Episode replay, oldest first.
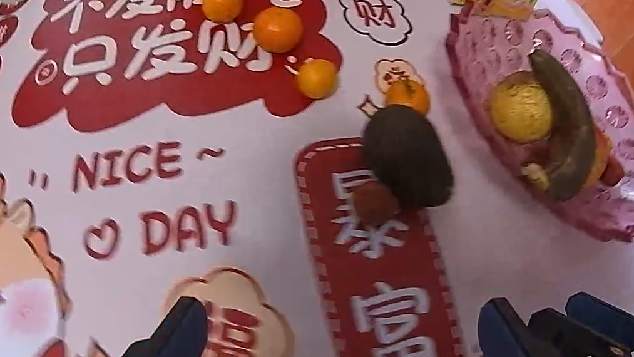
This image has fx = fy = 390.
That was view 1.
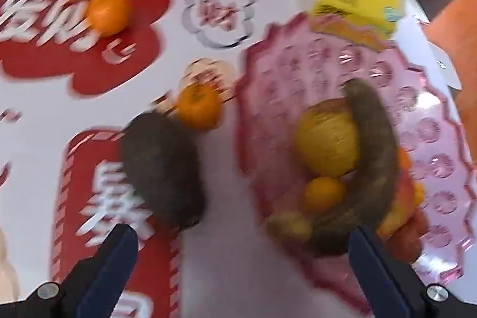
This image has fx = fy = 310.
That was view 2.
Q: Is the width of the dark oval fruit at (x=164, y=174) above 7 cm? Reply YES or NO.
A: NO
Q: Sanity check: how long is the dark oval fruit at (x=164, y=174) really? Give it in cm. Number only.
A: 8.3
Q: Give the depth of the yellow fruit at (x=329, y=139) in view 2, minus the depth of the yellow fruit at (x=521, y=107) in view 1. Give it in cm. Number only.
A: -7.2
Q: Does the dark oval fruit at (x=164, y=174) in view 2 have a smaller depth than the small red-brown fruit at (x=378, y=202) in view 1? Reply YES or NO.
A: YES
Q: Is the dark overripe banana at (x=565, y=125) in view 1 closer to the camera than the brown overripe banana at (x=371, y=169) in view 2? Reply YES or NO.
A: NO
